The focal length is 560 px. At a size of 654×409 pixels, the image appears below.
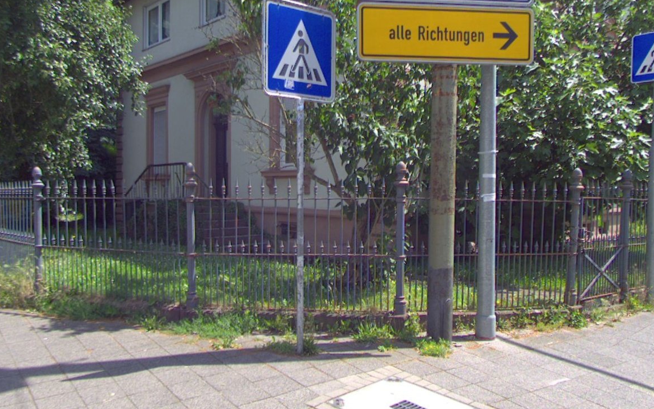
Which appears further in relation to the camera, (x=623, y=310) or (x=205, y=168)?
(x=205, y=168)

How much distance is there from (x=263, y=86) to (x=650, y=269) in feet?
24.0

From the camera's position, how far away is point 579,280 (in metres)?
7.68

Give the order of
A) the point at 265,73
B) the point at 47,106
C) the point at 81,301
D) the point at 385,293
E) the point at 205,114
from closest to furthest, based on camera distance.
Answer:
the point at 265,73 < the point at 81,301 < the point at 385,293 < the point at 47,106 < the point at 205,114

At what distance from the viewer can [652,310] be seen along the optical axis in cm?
722

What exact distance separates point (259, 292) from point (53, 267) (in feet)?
11.1

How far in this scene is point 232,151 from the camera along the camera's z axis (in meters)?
13.6

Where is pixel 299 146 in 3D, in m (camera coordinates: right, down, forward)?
(-0.41, -0.80, 8.09)

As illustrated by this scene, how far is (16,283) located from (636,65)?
831 centimetres

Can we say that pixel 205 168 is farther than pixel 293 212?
Yes

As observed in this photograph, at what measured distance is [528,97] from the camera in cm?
984

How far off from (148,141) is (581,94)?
1237 cm

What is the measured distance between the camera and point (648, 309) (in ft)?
23.6

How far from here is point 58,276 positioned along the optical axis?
658 cm

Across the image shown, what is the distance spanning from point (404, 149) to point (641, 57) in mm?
3454

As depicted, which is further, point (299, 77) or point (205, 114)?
point (205, 114)

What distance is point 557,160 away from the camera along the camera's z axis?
357 inches

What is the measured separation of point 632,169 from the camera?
349 inches

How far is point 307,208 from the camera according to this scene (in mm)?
11662

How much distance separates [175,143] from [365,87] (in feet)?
31.9

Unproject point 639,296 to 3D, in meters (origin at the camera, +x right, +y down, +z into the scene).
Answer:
(3.85, 1.09, 7.31)

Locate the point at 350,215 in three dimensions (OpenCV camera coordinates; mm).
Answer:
(279, 132, 6874)

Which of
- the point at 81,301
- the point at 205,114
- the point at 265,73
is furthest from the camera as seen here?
the point at 205,114
